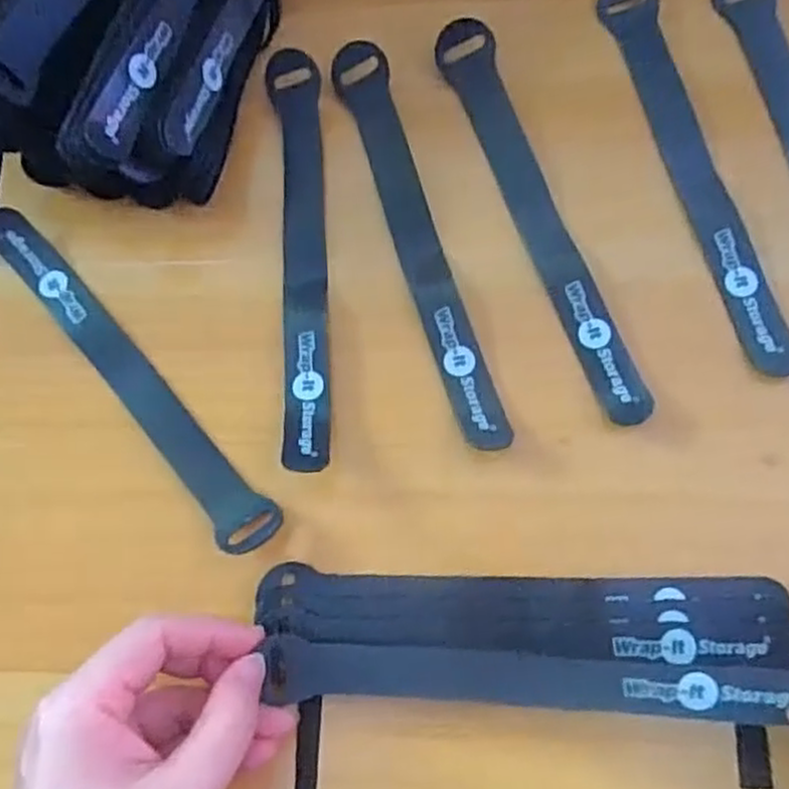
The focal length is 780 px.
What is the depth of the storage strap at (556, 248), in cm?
34.8
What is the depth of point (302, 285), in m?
0.34
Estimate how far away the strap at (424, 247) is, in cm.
34.7
